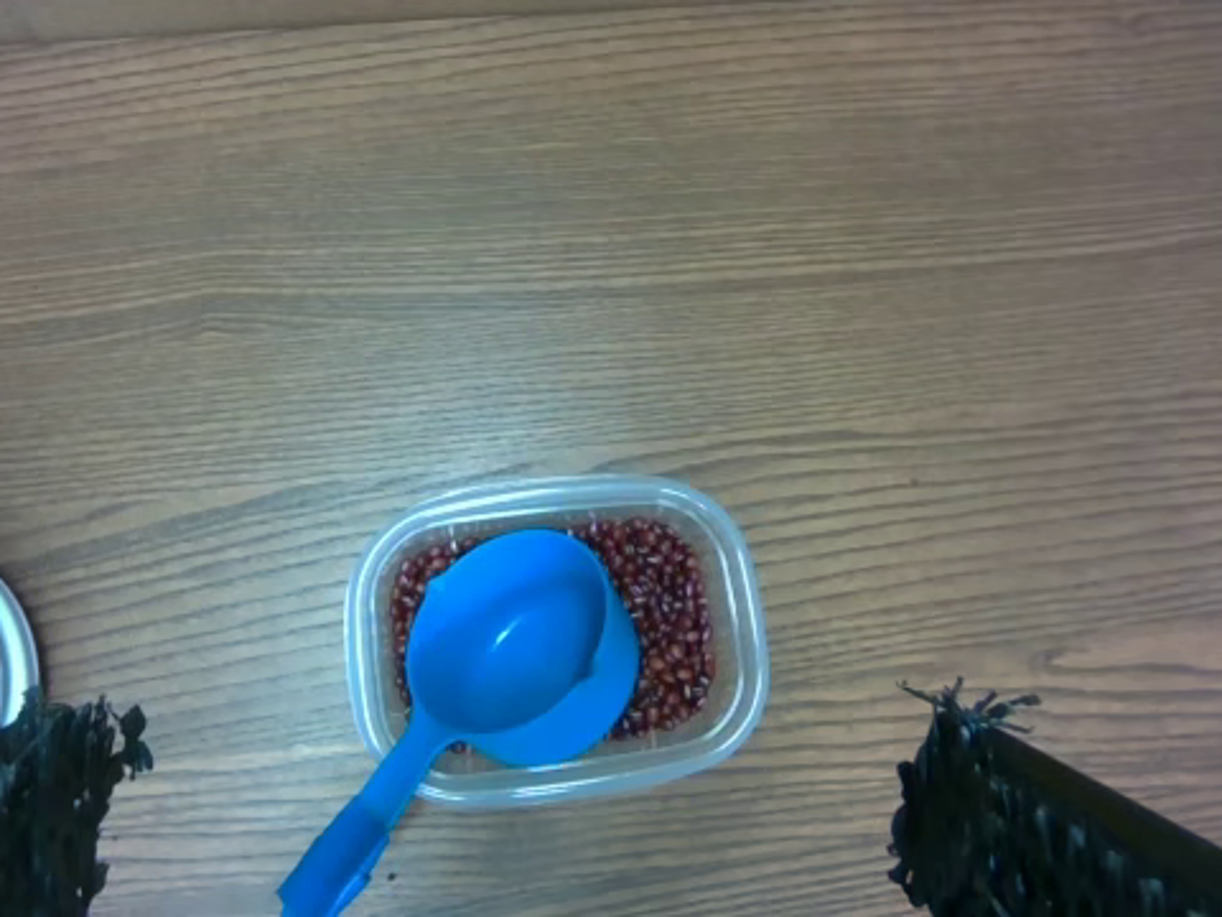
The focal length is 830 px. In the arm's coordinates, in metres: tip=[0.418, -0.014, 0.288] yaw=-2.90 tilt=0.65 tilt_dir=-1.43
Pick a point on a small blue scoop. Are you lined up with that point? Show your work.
Small blue scoop: at (523, 648)
Where the gripper would land, going straight down: (478, 676)
Offset right in the picture ≈ 0.015 m
Offset up in the picture ≈ 0.010 m
Picture right, in the arm's axes = (cos(yaw), sin(yaw)) = (cos(-2.90), sin(-2.90)) = (-0.971, -0.239)
Picture up, in the arm's axes = (-sin(yaw), cos(yaw)) = (0.239, -0.971)
Move = offset right · picture right + offset up · picture up = 0.015 · (-0.971, -0.239) + 0.010 · (0.239, -0.971) = (-0.012, -0.013) m
Goal = tip + move = (0.418, -0.014) + (-0.012, -0.013) = (0.406, -0.027) m
Distance to move = √((-0.012)² + (-0.013)²) = 0.018 m
Lined up (within 0.02 m)? 0.018 < 0.02, so yes
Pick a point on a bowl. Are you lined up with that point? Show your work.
Bowl: at (484, 510)
Where the gripper would land, going straight down: (478, 676)
Offset right in the picture ≈ 0.002 m
Offset up in the picture ≈ 0.062 m
Picture right, in the arm's axes = (cos(yaw), sin(yaw)) = (cos(-2.90), sin(-2.90)) = (-0.971, -0.239)
Picture up, in the arm's axes = (-sin(yaw), cos(yaw)) = (0.239, -0.971)
Move = offset right · picture right + offset up · picture up = 0.002 · (-0.971, -0.239) + 0.062 · (0.239, -0.971) = (0.013, -0.061) m
Goal = tip + move = (0.418, -0.014) + (0.013, -0.061) = (0.431, -0.075) m
Distance to move = √(0.013² + (-0.061)²) = 0.062 m
Lined up (within 0.02 m)? 0.062 ≥ 0.02, so no
